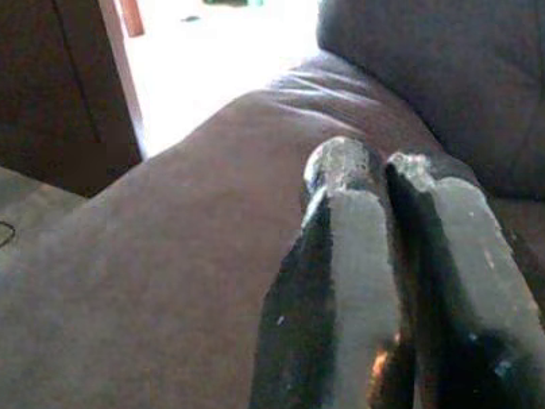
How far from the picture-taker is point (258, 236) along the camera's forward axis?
40.9 centimetres

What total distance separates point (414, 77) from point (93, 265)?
405 millimetres

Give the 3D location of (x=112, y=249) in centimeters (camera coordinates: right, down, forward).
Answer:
(-10.7, 2.9, 38.6)

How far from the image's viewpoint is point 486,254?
63 mm

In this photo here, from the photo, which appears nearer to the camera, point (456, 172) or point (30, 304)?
point (456, 172)

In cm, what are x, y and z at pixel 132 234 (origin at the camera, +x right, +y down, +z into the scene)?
(-9.7, 2.0, 39.6)

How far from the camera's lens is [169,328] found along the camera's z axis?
1.127 feet

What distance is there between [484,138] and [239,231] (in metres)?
0.33

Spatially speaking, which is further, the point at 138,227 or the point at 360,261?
the point at 138,227

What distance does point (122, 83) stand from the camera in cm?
111.2

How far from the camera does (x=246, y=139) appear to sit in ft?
1.67

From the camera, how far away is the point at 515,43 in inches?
21.56

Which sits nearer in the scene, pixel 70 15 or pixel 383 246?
pixel 383 246

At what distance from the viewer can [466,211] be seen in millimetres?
70

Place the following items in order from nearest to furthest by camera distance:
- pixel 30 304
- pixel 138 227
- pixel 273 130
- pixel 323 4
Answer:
pixel 30 304
pixel 138 227
pixel 273 130
pixel 323 4

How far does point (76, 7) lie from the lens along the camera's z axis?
3.469ft

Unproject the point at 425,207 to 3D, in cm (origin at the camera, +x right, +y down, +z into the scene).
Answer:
(2.1, 0.0, 7.4)

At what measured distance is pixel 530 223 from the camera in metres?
0.56

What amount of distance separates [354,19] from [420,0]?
8.5 cm

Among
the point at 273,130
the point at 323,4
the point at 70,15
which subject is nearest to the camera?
the point at 273,130

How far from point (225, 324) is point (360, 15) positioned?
421 mm

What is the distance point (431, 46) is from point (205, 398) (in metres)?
0.44

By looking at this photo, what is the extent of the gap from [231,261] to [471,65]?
0.36 m
